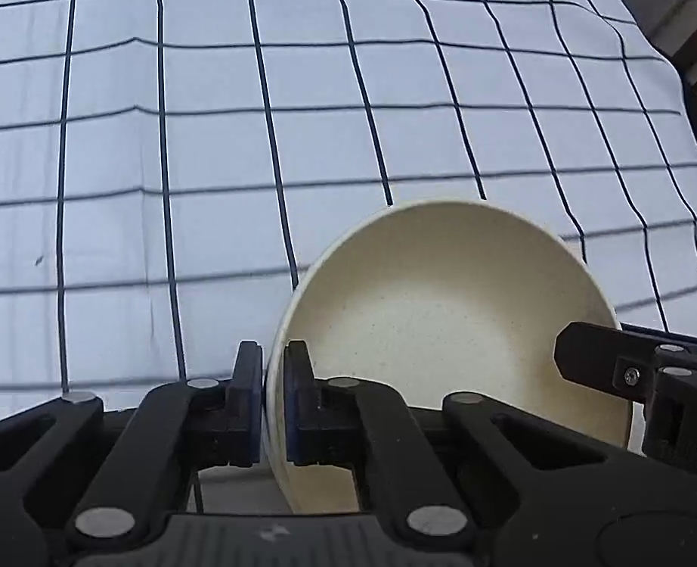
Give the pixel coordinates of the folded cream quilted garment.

no folded cream quilted garment in this image

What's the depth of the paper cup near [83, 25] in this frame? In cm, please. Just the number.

paper cup not visible

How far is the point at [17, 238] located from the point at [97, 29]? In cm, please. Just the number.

11.0

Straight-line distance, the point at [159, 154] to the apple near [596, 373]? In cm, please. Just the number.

not in this picture

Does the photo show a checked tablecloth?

yes

